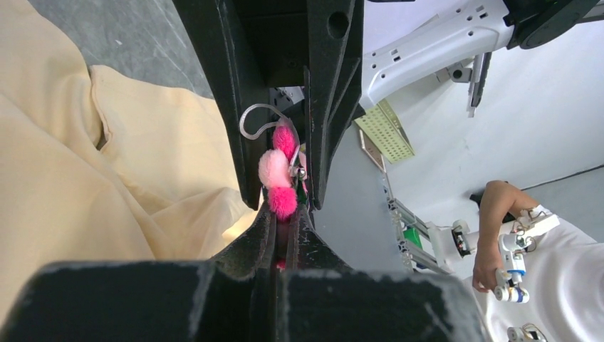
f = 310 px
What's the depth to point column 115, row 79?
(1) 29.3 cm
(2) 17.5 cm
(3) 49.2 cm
1
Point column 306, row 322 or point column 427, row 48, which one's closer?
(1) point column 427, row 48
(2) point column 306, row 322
2
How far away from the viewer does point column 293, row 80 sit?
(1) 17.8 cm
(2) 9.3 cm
1
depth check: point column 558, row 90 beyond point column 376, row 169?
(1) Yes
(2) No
1
